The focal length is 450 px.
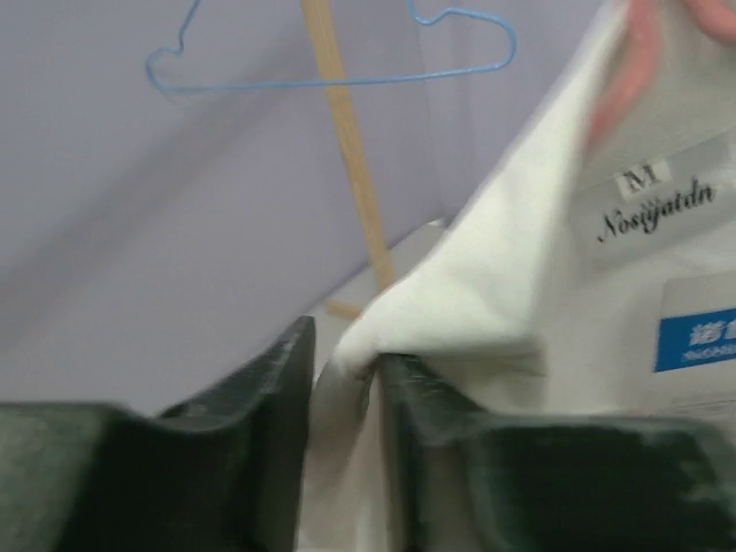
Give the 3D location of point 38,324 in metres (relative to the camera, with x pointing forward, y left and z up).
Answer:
(0.498, 0.367, -0.051)

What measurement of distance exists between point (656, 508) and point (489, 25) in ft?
2.40

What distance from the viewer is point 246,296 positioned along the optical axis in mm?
680

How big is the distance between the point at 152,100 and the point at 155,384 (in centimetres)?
37.1

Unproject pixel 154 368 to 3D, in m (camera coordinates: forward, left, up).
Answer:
(0.613, 0.290, -0.123)

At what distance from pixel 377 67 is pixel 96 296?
0.52 metres

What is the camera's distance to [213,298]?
25.21 inches

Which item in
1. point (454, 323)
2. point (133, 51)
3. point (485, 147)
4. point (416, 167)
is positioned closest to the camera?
point (454, 323)

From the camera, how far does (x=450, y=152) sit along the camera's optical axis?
82.5 cm

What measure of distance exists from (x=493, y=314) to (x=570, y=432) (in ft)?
0.30

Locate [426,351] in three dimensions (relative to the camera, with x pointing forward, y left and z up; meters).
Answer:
(0.126, -0.017, -0.020)

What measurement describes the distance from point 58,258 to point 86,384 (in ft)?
0.55

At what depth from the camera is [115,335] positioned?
56.2 centimetres

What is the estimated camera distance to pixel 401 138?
78.9 cm

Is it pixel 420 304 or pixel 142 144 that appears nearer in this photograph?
pixel 420 304

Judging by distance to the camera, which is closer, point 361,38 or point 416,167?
point 361,38

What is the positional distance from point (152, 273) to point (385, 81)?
444mm

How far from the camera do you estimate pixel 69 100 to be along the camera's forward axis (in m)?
0.45

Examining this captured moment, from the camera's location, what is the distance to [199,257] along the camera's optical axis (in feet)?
1.99

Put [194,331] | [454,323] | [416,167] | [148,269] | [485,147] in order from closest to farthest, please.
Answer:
[454,323] < [148,269] < [194,331] < [485,147] < [416,167]

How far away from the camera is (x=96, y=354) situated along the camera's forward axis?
0.55m

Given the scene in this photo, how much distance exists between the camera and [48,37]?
426mm

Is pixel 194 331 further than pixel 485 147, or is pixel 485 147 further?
pixel 485 147
